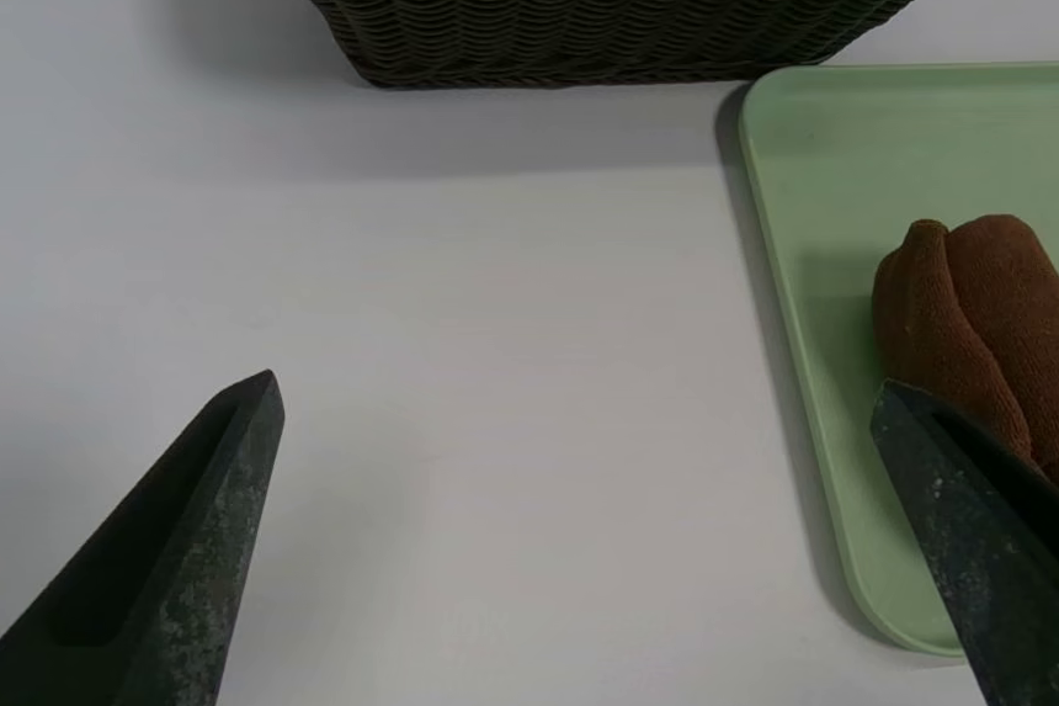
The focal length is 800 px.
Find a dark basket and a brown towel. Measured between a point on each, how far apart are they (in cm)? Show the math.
Dark basket: at (427, 32), depth ≈ 31.5 cm
Brown towel: at (980, 328), depth ≈ 28.0 cm
Difference across the image ≈ 23.5 cm
Depth difference = 31.5 - 28.0 = 3.5 cm
Straight-line distance = √(difference across the image² + depth difference²) = √(23.5² + 3.5²) = 23.8 cm
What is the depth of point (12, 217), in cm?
33.1
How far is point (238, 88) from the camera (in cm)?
36.3
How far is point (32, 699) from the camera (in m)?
0.068
